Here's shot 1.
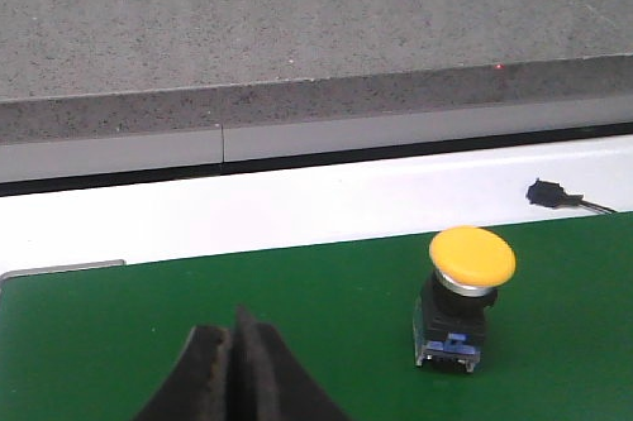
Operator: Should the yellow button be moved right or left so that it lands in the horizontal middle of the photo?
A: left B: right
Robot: A
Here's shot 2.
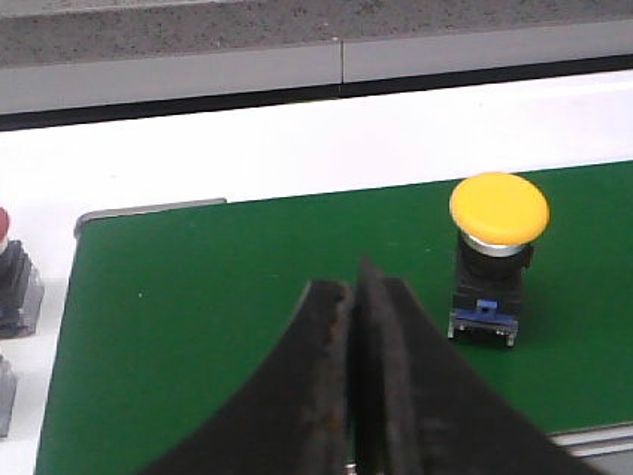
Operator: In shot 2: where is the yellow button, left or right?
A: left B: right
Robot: B
